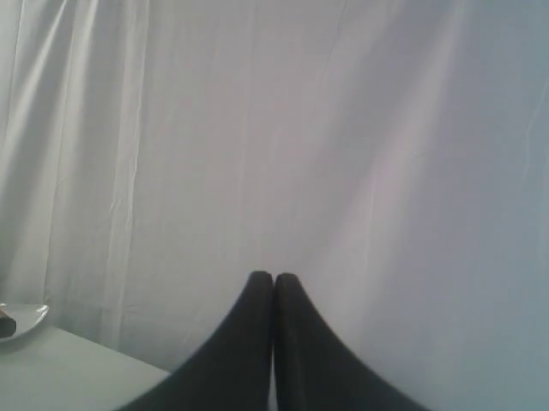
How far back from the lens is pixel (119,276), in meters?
0.843 meters
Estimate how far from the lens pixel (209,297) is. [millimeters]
767 millimeters
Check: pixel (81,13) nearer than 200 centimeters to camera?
yes
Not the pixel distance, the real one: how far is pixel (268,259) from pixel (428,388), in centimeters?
30.8 centimeters
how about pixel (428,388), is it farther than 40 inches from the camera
no
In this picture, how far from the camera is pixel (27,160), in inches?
35.7 inches
